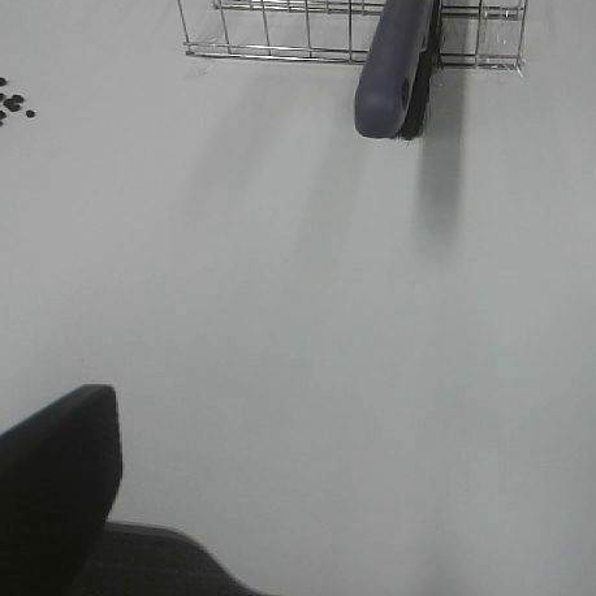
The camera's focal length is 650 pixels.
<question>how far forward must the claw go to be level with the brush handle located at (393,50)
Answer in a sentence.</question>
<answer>The along-axis distance from the fingertips to the brush handle located at (393,50) works out to 270 mm.</answer>
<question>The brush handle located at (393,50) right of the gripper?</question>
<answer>Yep</answer>
